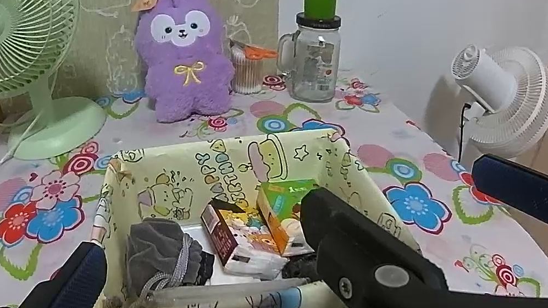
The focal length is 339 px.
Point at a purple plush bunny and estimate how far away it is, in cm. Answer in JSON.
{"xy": [184, 57], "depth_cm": 47.5}
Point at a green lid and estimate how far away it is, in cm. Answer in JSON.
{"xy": [321, 3], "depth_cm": 46.8}
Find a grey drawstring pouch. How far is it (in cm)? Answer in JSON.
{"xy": [159, 254], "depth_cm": 21.5}
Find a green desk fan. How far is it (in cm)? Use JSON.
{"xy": [2, 30], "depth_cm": 28.8}
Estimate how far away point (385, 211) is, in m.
0.208
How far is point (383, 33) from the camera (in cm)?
66.2
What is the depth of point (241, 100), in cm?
55.6
